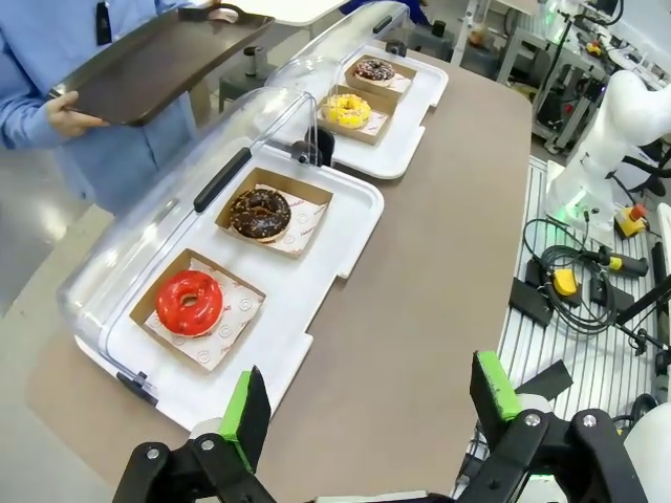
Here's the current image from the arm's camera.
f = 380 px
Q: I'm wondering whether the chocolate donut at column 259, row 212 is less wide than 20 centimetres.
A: yes
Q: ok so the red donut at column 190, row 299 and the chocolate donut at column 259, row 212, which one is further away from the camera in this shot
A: the chocolate donut
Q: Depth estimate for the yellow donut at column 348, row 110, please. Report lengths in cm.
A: approx. 72 centimetres
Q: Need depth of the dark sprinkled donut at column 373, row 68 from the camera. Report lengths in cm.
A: approx. 81 centimetres
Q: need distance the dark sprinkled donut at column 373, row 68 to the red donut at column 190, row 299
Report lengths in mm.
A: approx. 652 millimetres
